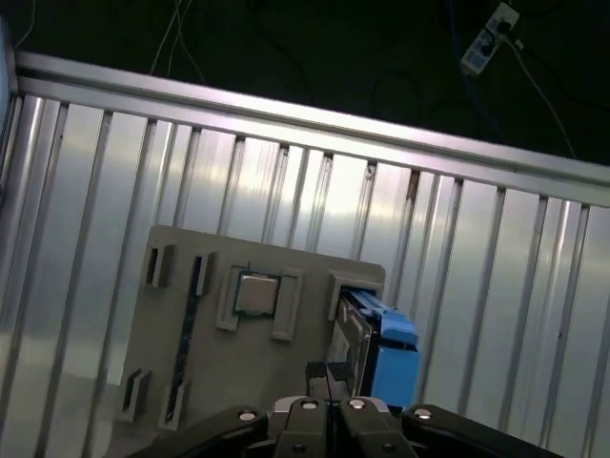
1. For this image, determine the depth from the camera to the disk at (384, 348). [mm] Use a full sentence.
The estimated depth of the disk at (384, 348) from the camera is 176 mm.
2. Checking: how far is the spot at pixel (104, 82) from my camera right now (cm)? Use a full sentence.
The spot at pixel (104, 82) appears at a camera distance of 33.3 cm.
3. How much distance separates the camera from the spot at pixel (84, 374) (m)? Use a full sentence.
The spot at pixel (84, 374) has a depth from the camera of 0.330 m.
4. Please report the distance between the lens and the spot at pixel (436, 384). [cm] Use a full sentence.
The camera is separated from the spot at pixel (436, 384) by 33.7 cm.
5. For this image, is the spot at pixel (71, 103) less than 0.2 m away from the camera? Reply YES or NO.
NO
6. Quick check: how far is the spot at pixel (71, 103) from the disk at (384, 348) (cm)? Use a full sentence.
The distance separating the spot at pixel (71, 103) and the disk at (384, 348) is roughly 33.9 cm.
